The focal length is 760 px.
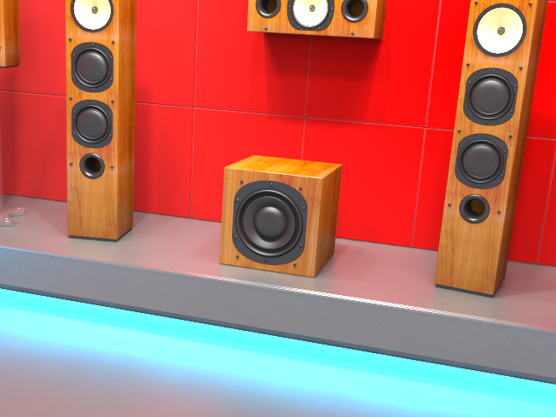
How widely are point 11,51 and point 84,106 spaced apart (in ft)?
1.52

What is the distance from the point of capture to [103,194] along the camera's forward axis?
293 cm

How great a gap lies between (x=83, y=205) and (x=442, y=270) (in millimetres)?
1384

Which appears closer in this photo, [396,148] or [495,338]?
[495,338]

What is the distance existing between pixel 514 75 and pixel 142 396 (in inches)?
60.3

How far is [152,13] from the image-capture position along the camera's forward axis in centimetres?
331

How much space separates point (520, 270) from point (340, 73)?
1061 mm

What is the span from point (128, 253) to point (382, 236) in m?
1.08

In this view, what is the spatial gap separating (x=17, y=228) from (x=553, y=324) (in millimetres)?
2064

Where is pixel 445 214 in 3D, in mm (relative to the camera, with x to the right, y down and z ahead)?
(574, 22, 2620)

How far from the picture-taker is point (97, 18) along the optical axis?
9.22 feet

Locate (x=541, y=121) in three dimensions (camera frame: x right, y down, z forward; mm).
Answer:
(1007, -331, 2966)

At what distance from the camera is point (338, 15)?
2869 mm

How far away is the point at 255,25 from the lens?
9.71 ft

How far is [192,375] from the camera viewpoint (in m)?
2.40

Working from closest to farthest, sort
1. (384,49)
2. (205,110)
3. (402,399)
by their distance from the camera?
(402,399), (384,49), (205,110)

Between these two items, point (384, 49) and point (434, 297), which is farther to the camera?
point (384, 49)

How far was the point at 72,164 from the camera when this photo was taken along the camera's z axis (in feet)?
9.54

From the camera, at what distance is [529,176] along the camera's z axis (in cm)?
301

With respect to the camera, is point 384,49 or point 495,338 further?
point 384,49

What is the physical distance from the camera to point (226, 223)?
108 inches

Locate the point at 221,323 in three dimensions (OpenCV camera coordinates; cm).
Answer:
(-21, 44, 284)

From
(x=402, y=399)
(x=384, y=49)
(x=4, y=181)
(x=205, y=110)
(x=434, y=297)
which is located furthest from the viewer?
(x=4, y=181)
